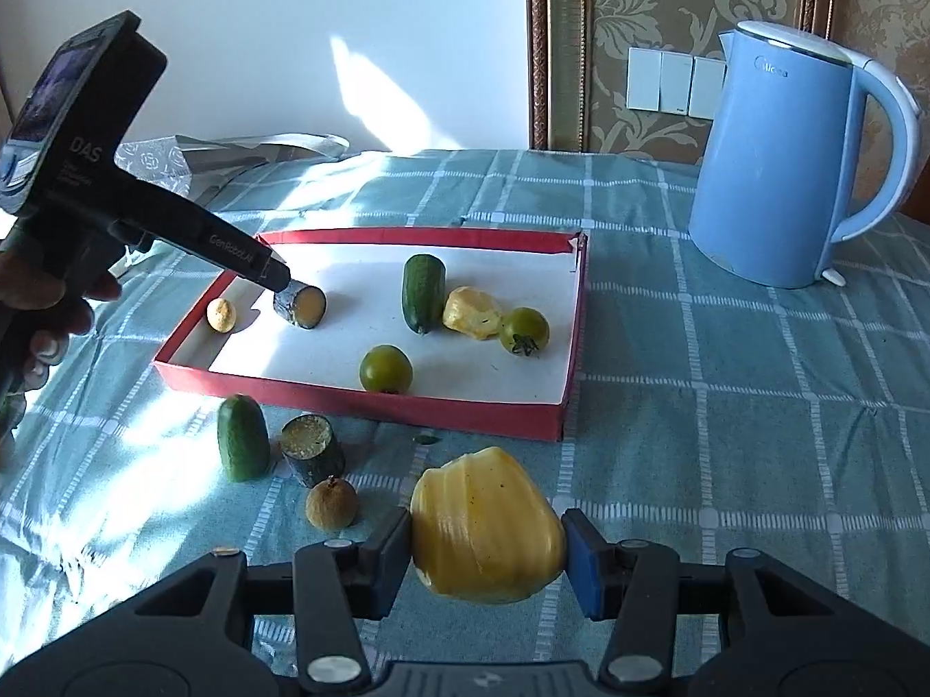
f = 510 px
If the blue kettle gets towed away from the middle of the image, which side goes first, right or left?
right

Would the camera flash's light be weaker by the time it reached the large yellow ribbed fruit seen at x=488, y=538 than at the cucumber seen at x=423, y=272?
no

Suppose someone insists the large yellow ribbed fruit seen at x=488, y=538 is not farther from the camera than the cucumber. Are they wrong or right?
right

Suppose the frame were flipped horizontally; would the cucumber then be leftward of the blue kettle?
no

